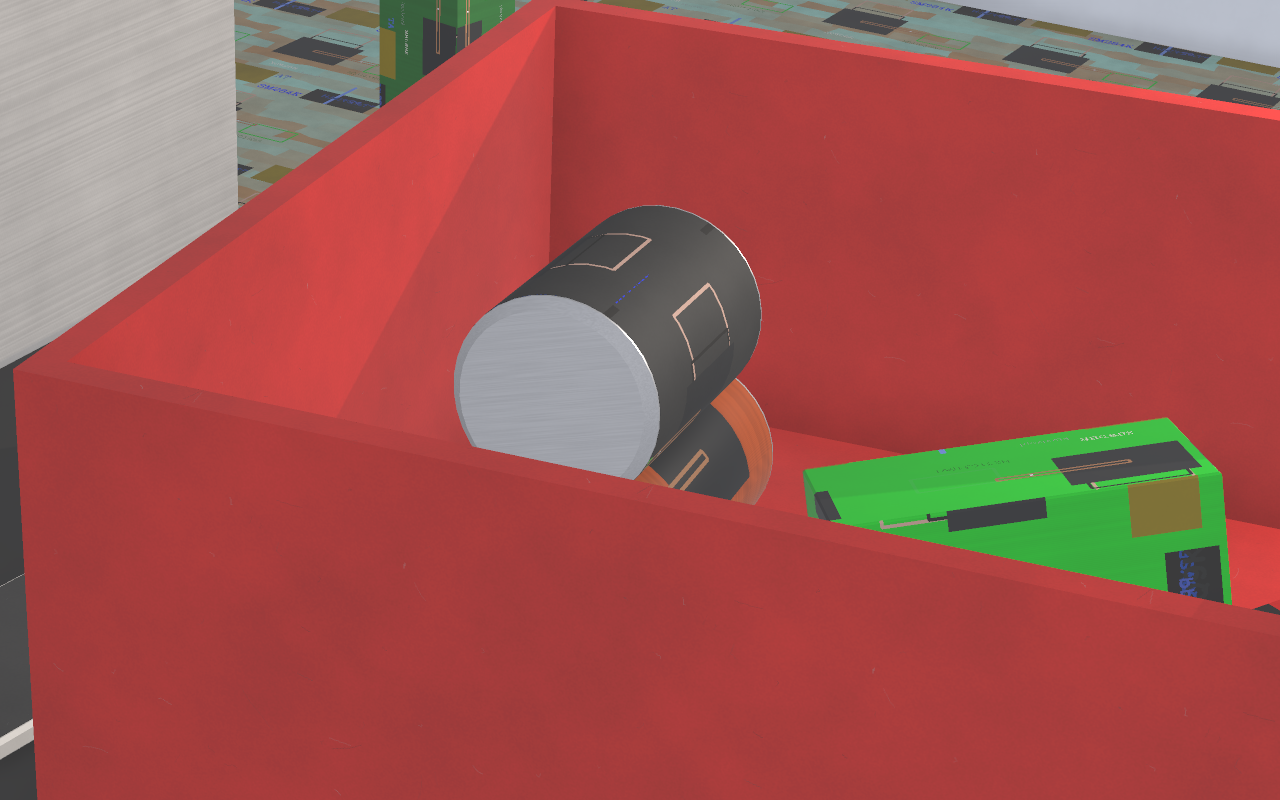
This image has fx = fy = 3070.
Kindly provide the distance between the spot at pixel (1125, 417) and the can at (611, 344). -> Just about 293 mm.
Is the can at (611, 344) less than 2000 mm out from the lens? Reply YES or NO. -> YES
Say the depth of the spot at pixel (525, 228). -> Around 1245 mm.
